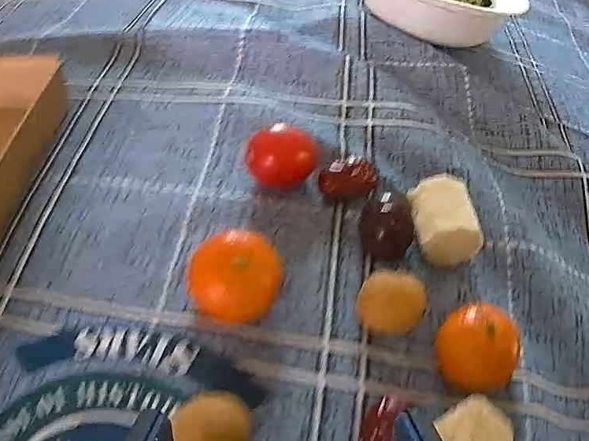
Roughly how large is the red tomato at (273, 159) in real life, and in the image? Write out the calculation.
True size ≈ 3.4 cm
Endpoints: (249, 172), (313, 140)
Size in pixels = √((313 − 249)² + (172 − 140)²) = 72 px
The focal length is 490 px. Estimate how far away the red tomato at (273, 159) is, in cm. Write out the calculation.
Depth = focal length × true size ÷ size in pixels = 490 × 3.4 ÷ 72 = 23.1 cm
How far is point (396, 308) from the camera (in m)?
0.186
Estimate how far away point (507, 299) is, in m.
0.211
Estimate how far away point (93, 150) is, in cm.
24.3
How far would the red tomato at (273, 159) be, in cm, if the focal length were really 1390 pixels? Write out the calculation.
Depth = focal length × true size ÷ size in pixels = 1390 × 3.4 ÷ 72 = 65.6 cm
